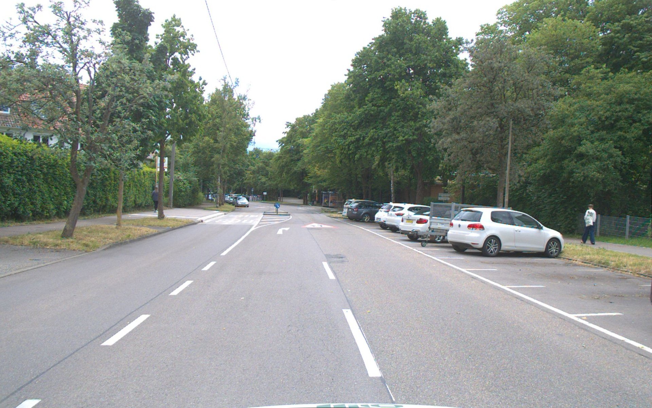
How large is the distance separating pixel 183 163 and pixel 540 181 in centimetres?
3595

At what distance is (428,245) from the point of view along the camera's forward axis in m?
20.2

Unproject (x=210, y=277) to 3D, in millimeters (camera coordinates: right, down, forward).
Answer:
(-2380, 1425, 10742)

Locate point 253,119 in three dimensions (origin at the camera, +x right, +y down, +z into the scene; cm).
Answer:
(-1032, -1035, 7313)

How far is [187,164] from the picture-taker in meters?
54.9

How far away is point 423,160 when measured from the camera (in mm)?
38735

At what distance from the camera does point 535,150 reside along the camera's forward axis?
31.9 meters

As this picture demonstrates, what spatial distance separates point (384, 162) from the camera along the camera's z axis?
150 ft

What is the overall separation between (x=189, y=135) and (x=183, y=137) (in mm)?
852

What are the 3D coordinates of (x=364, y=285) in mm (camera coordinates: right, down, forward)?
(610, 1483, 10076)

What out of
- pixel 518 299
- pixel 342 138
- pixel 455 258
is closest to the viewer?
pixel 518 299

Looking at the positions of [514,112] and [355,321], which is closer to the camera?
[355,321]

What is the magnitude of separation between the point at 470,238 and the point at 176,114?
18.6 m

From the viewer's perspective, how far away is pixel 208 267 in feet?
40.3

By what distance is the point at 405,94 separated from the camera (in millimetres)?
35092

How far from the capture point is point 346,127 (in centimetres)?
3898

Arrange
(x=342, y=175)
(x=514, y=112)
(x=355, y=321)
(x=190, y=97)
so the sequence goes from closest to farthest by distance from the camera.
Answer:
(x=355, y=321)
(x=514, y=112)
(x=190, y=97)
(x=342, y=175)

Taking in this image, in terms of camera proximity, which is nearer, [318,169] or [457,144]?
[457,144]

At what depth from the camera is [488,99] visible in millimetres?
25165

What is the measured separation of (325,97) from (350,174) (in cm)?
1053

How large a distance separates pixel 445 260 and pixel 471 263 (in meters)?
0.75

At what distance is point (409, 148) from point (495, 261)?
98.4 feet

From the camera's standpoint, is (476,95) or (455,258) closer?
(455,258)
